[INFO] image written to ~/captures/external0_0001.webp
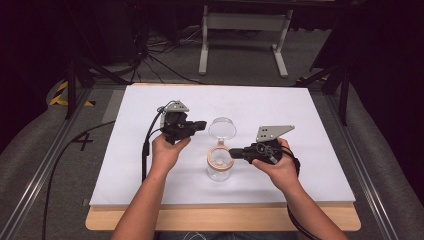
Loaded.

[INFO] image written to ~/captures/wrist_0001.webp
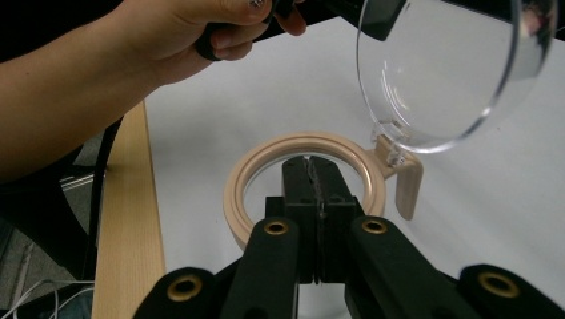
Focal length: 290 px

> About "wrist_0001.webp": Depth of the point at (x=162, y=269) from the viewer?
Maybe 22.9 centimetres.
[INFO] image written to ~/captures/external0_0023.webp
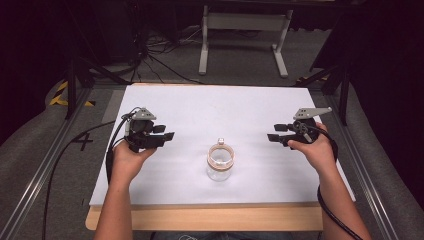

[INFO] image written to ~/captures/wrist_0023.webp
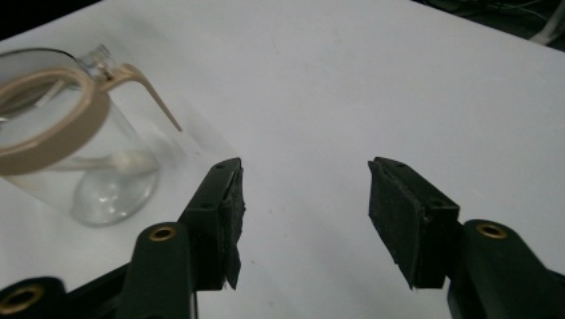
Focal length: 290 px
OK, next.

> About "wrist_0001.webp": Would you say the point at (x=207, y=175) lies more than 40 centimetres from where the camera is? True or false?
false
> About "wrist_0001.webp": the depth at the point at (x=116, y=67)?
Roughly 21.0 centimetres from the viewpoint.
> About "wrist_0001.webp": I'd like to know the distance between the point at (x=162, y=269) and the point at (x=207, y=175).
About 9.2 centimetres, straight-line.
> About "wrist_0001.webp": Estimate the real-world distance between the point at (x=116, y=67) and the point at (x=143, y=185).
About 13.4 centimetres.
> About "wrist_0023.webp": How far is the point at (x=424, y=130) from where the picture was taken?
Roughly 24.5 centimetres.
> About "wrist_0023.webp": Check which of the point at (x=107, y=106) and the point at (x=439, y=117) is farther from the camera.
The point at (x=439, y=117).
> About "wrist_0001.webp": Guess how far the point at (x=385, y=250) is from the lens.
Depth: 6.0 centimetres.
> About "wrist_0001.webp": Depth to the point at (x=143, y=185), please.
That's 30.1 centimetres.
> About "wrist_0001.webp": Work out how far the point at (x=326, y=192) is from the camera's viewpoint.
Estimated at 8.2 centimetres.
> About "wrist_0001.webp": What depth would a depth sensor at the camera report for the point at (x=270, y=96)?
Approximately 35.8 centimetres.
